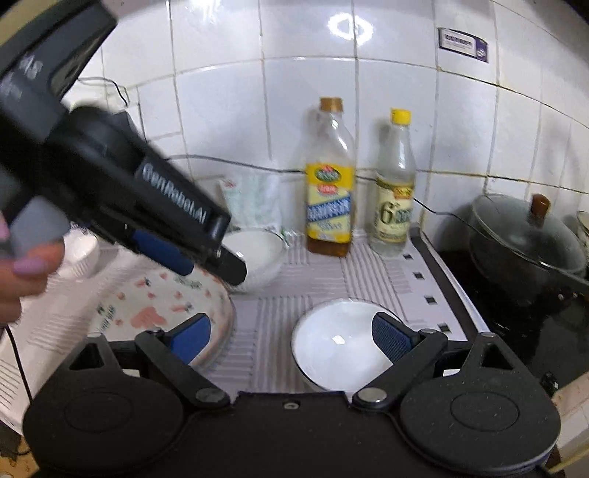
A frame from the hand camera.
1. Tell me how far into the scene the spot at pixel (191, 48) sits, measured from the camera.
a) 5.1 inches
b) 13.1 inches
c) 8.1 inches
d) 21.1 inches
b) 13.1 inches
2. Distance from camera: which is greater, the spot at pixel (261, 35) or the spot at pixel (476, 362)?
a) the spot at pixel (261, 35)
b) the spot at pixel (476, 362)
a) the spot at pixel (261, 35)
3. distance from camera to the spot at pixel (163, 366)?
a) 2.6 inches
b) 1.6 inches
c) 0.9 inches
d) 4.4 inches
a) 2.6 inches
